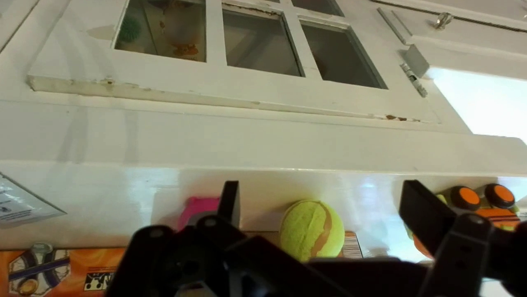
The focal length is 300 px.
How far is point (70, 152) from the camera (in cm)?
22.3
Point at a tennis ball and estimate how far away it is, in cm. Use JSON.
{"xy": [311, 228], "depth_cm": 27.4}
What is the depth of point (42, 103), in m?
0.244
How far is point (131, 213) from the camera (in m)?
0.283
